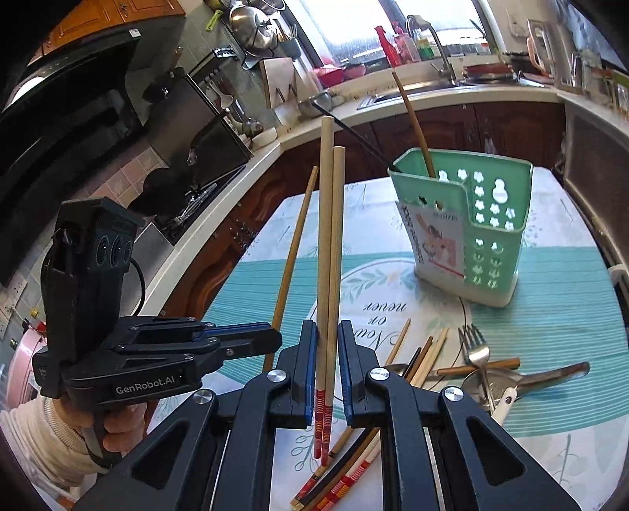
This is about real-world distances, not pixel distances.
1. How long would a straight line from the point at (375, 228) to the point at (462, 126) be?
28.5 inches.
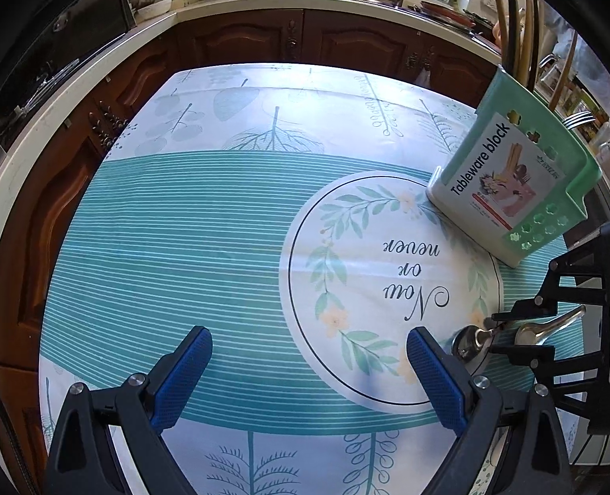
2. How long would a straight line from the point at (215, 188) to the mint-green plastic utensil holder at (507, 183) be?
9.3 inches.
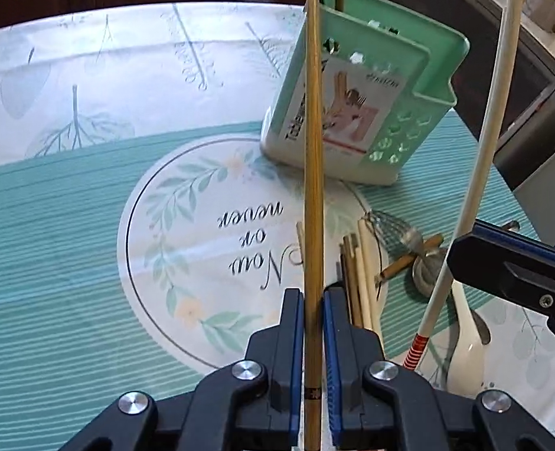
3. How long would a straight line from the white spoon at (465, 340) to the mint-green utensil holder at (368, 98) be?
8.2 inches.
